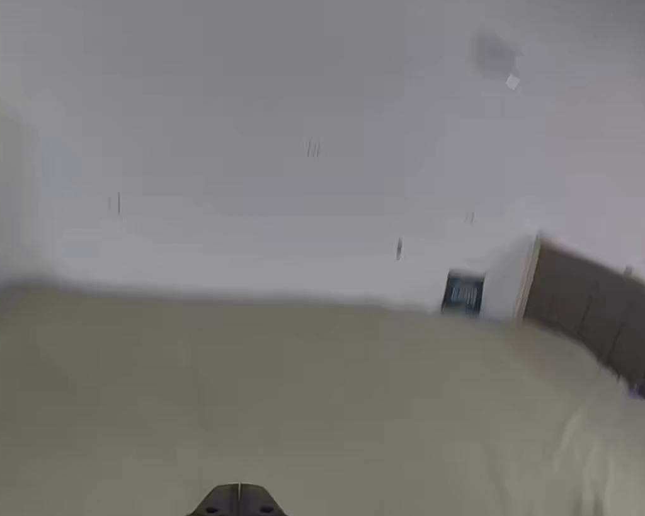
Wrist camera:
Would you say the spot at pixel 62,280 sits under 0.7 metres away from the camera? (Y/N)
Answer: N.
Measure the spot at pixel 196,113 to the spot at pixel 220,449, straight line. Tell me briefly.
Answer: Somewhere around 0.993 metres.
The spot at pixel 236,308 is less than 0.6 metres from camera, true? (Y/N)
Answer: N.
Report the depth value at the spot at pixel 198,76. Tell me briefly.
Answer: Roughly 1.022 metres.
Range to the spot at pixel 534,232? Tell me briefly.
Answer: The spot at pixel 534,232 sits about 1.355 metres away.
What's the camera depth reading for the spot at pixel 220,449? Tell me briefly.
Answer: It's 0.421 metres away.
